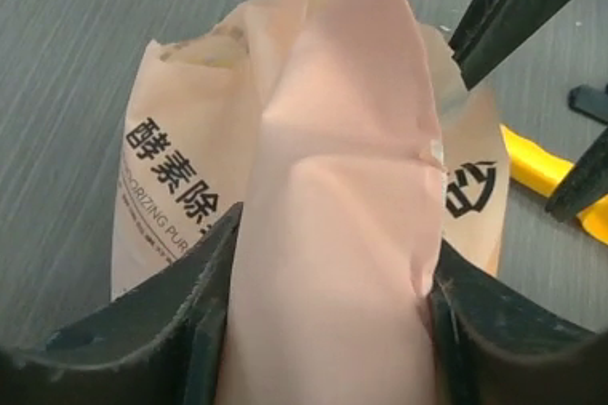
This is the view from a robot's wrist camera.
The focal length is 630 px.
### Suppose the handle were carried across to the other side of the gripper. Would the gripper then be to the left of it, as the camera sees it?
no

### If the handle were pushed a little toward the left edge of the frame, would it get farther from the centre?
no

